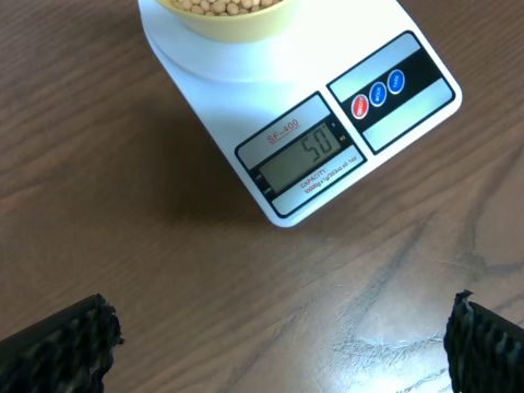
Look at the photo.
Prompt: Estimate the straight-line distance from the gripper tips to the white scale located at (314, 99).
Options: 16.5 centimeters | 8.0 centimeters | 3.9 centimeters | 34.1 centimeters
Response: 16.5 centimeters

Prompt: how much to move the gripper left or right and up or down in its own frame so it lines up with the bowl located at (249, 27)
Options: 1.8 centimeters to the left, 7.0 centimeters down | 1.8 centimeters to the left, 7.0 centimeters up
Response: 1.8 centimeters to the left, 7.0 centimeters up

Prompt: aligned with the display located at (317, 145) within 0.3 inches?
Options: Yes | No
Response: No

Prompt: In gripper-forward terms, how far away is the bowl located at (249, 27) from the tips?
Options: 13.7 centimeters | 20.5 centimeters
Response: 13.7 centimeters

